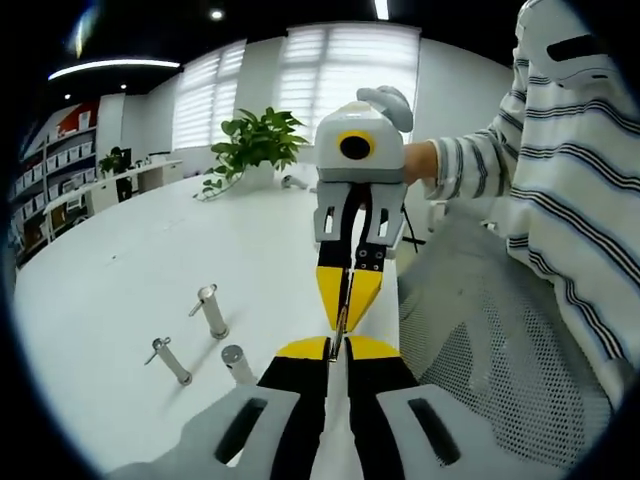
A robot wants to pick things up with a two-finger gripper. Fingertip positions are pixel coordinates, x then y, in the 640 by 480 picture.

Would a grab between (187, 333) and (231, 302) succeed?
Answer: Yes

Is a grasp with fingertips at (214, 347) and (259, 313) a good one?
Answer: No

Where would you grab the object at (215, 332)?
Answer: [[186, 319], [237, 300]]

